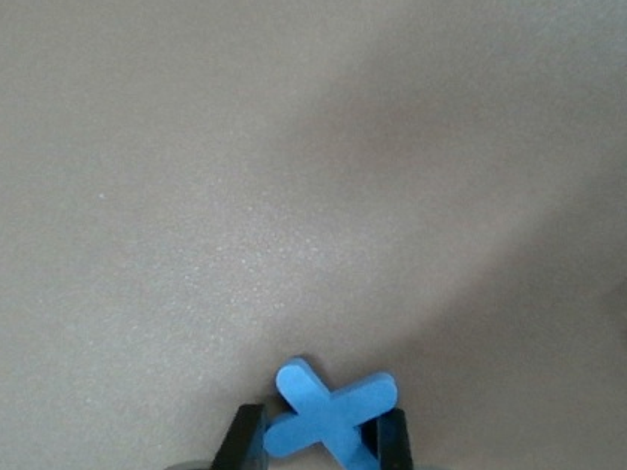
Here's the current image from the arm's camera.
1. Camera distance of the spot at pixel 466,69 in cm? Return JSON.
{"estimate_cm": 14.7}
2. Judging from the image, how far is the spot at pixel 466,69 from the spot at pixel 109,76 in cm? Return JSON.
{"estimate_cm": 9.7}
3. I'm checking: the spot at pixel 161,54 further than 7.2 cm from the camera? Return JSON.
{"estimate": true}
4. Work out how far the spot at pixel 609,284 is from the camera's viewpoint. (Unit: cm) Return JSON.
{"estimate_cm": 14.4}
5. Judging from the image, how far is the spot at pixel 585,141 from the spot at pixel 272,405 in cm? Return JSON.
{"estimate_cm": 10.9}
